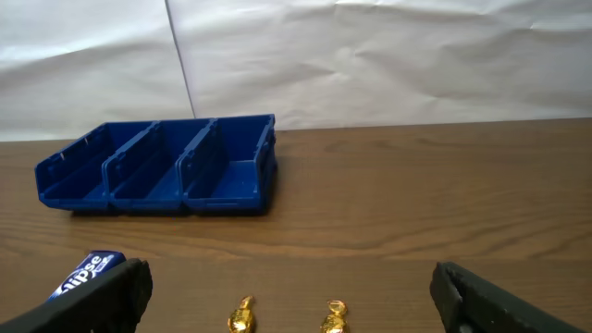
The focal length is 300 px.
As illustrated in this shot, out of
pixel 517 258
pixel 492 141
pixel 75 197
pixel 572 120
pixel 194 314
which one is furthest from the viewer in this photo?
pixel 572 120

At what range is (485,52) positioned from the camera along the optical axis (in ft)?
1.666

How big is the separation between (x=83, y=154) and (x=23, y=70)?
1.079 ft

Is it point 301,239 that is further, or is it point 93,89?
point 93,89

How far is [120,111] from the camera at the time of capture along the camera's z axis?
631 millimetres

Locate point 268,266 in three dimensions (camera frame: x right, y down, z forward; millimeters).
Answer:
(-27, 102, 317)

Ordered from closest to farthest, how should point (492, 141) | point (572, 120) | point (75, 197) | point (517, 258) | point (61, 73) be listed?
point (517, 258) < point (75, 197) < point (492, 141) < point (572, 120) < point (61, 73)

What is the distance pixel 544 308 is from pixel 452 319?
24.2 centimetres

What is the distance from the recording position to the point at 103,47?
1.861 feet

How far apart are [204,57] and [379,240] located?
445mm

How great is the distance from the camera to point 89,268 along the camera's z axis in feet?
0.990

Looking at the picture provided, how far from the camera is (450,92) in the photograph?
1.795ft

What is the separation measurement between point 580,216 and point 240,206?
1.277 ft

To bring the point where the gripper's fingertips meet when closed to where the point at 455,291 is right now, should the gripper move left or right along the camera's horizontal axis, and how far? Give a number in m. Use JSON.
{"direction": "right", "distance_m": 0.046}

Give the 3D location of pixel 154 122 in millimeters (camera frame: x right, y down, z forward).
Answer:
(-227, -76, 489)

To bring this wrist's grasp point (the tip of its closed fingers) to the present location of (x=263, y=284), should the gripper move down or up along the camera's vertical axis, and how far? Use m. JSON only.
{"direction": "down", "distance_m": 0.083}

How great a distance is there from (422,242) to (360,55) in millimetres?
345

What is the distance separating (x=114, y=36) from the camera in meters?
0.555

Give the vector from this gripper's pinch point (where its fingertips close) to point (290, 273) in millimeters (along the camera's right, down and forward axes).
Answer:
(-4, 75, 208)

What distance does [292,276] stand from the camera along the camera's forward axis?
0.996 ft

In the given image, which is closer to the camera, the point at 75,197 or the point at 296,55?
the point at 75,197

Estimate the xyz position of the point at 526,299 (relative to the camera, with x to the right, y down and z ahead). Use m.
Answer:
(0.201, 0.113, 0.260)

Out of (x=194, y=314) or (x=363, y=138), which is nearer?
(x=194, y=314)

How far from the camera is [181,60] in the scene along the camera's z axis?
565 millimetres

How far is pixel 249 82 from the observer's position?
57.3 cm

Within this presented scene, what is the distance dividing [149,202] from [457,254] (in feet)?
1.181

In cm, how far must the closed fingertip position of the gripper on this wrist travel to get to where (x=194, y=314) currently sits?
22.3
